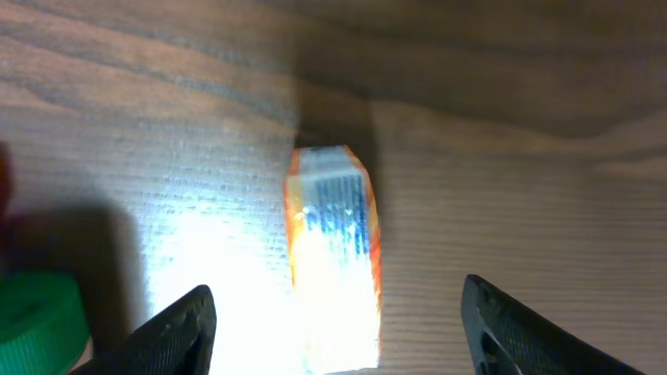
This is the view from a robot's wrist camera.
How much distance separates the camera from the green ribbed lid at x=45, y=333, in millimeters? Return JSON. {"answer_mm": 118}
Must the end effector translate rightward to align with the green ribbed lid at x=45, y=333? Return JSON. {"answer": false}
